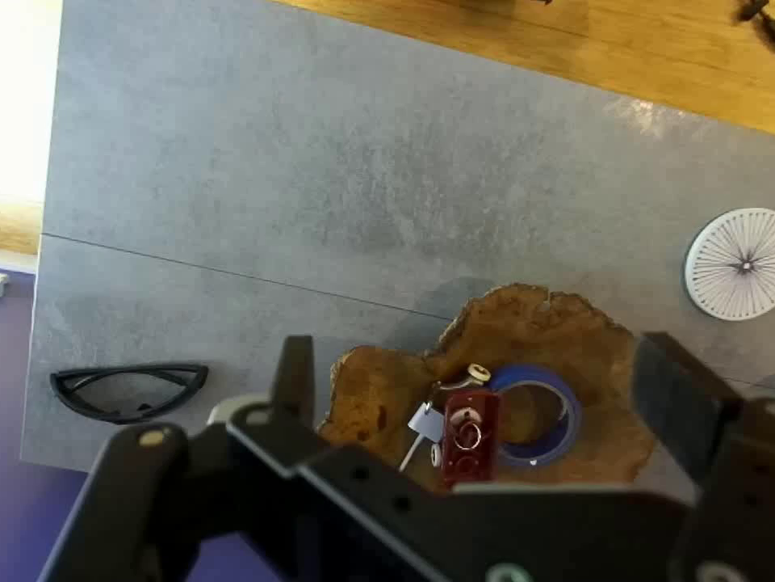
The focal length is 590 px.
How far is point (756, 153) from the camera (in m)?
0.509
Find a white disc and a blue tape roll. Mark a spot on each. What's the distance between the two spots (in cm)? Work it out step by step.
White disc: pixel (743, 263), depth: about 52.9 cm
Blue tape roll: pixel (565, 436), depth: about 52.7 cm
Gap in the image plane: about 22.1 cm
Depth gap = 52.9 - 52.7 = 0.2 cm
Total distance = sqrt(gap in the image plane^2 + depth gap^2) = sqrt(22.1^2 + 0.2^2) = 22.1 cm
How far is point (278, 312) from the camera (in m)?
0.530
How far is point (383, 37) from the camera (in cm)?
47.4
